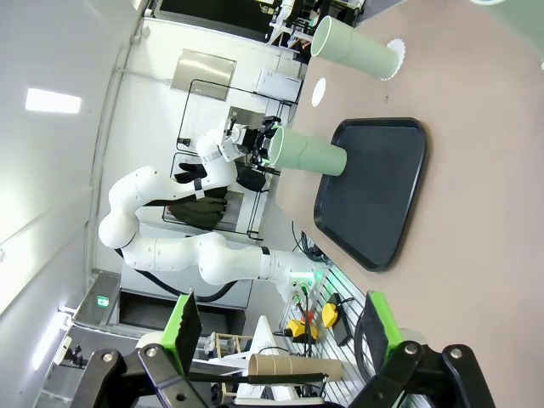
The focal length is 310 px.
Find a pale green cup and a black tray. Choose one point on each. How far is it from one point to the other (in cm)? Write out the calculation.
Pale green cup: pixel (293, 150), depth ≈ 62.2 cm
Black tray: pixel (363, 204), depth ≈ 57.7 cm
Difference across the image ≈ 17.2 cm
Depth difference = 62.2 - 57.7 = 4.5 cm
Total distance = √(difference across the image² + depth difference²) = √(17.2² + 4.5²) = 17.8 cm
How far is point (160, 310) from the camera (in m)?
4.88
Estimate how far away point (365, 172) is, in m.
0.58
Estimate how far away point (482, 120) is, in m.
0.32
